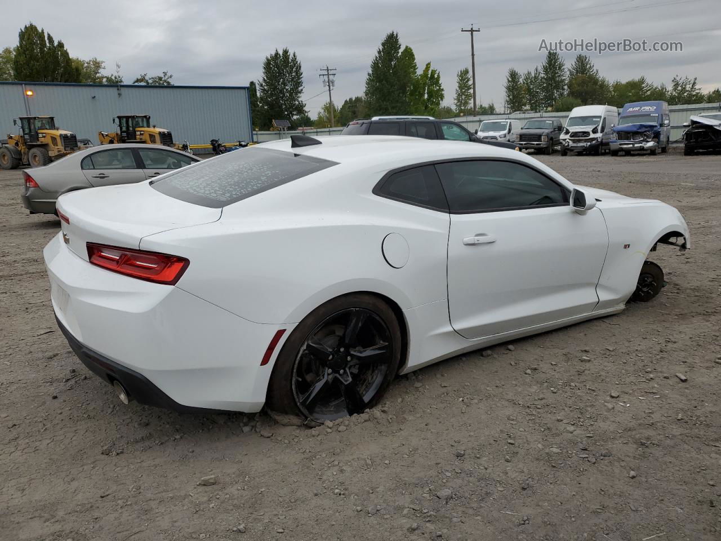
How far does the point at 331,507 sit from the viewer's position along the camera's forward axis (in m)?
2.50

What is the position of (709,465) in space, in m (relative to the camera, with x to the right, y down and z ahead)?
(1.63, 0.91, 2.73)

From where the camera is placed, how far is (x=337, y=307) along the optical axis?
9.73 feet

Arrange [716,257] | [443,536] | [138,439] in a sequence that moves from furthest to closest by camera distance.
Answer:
[716,257] → [138,439] → [443,536]

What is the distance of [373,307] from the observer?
310 centimetres

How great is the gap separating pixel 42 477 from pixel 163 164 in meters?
8.74

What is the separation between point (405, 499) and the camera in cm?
255

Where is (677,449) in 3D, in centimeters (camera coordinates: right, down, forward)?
(156, 88, 288)

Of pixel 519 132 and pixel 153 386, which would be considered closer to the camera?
pixel 153 386

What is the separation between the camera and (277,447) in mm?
2971

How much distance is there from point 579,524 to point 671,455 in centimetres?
78

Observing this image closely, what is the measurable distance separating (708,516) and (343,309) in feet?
5.95

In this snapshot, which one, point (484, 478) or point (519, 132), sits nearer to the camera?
point (484, 478)

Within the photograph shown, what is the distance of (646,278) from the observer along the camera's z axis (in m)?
4.99

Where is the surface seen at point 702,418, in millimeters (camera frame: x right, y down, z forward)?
(1841, 800, 3162)

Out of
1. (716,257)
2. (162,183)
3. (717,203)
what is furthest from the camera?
(717,203)

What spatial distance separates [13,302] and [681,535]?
18.5 ft

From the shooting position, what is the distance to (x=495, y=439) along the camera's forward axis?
3006 mm

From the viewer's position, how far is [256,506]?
251cm

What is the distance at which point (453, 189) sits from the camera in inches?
141

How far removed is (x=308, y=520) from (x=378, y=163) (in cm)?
192

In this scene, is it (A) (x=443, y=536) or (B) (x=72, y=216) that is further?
(B) (x=72, y=216)

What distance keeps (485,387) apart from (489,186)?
1.28 metres
